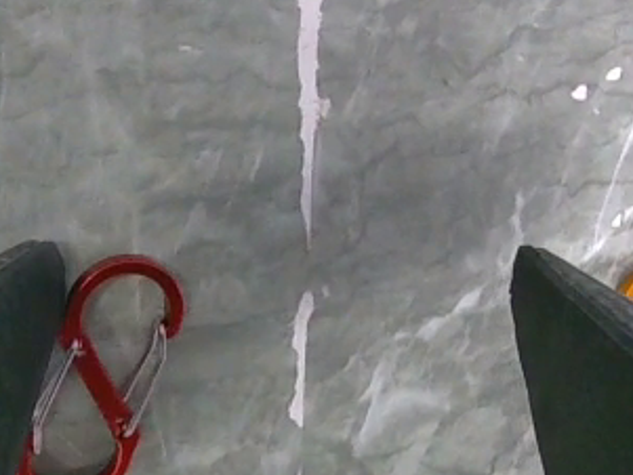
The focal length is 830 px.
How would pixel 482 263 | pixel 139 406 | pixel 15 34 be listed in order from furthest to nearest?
pixel 482 263 → pixel 139 406 → pixel 15 34

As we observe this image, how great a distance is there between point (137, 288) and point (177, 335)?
0.042ft

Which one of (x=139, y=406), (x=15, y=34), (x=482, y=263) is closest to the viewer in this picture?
(x=15, y=34)

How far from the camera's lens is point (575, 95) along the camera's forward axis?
19.2 cm

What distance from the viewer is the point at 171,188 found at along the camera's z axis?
160 millimetres

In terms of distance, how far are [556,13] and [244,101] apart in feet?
0.25

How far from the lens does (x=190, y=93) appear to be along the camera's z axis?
15.7 centimetres

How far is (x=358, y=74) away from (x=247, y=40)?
25 millimetres

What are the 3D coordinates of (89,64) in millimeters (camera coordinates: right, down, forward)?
(-42, -32, 148)

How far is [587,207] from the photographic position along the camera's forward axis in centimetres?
20.1

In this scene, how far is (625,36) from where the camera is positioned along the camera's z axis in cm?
19.4

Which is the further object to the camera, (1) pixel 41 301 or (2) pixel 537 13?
(2) pixel 537 13

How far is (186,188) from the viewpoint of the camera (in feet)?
0.53

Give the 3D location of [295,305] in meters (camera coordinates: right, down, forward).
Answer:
(-0.005, 0.014, 0.177)

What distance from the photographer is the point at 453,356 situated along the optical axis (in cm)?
19.6

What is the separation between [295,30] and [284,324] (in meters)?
0.06

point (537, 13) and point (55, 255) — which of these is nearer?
point (55, 255)

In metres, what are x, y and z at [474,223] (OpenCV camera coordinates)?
(0.036, -0.003, 0.190)

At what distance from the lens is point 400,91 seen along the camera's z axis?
17.4 centimetres

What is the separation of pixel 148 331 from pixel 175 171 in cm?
3.2

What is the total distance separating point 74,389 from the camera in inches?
6.38

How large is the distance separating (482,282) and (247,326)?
58 mm
